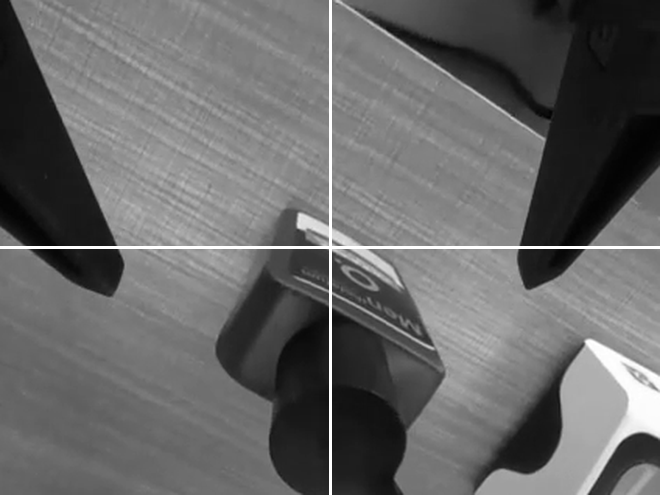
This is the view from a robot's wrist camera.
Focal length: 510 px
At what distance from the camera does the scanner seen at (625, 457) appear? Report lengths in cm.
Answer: Approximately 20.0 cm
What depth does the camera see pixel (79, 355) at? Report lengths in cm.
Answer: Approximately 24.7 cm
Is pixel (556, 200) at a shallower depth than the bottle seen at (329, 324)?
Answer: Yes
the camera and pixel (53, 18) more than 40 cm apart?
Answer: No
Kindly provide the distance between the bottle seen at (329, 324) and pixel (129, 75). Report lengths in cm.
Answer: Approximately 15.0 cm
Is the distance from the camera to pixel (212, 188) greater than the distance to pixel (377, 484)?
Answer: Yes
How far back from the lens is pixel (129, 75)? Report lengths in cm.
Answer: Approximately 21.5 cm
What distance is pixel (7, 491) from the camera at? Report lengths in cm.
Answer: Approximately 26.6 cm
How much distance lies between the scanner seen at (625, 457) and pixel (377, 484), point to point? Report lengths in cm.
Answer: Approximately 15.1 cm
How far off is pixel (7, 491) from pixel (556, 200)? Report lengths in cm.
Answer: Approximately 30.2 cm
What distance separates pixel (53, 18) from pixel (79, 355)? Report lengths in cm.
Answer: Approximately 15.0 cm
